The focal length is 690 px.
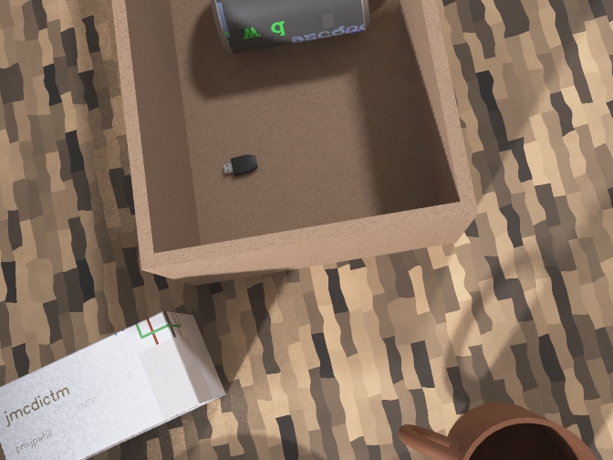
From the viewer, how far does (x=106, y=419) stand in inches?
17.44

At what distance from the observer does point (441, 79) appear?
1.335ft

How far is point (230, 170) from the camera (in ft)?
1.739

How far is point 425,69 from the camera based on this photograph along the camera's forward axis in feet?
1.481

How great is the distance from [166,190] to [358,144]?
15.4 cm

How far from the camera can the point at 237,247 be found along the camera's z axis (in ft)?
1.326

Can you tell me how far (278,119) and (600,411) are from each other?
32.0 centimetres

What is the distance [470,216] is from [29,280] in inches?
13.65

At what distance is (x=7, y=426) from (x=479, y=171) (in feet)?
1.226

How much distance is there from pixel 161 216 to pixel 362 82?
0.198 meters

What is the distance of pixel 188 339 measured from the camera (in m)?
0.479

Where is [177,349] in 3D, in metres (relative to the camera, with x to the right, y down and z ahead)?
(-0.084, 0.077, 0.445)

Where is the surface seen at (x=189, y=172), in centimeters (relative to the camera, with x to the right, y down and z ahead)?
(-9.0, -4.5, 53.0)

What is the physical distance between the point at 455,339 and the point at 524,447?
0.088 meters

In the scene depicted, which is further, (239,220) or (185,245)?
(239,220)

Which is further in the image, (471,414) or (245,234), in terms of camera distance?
(245,234)

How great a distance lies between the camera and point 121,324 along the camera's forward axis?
1.732 ft

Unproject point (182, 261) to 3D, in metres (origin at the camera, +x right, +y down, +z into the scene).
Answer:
(-0.073, 0.019, 0.407)

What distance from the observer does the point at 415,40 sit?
18.87 inches

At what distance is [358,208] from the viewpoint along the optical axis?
0.519 m
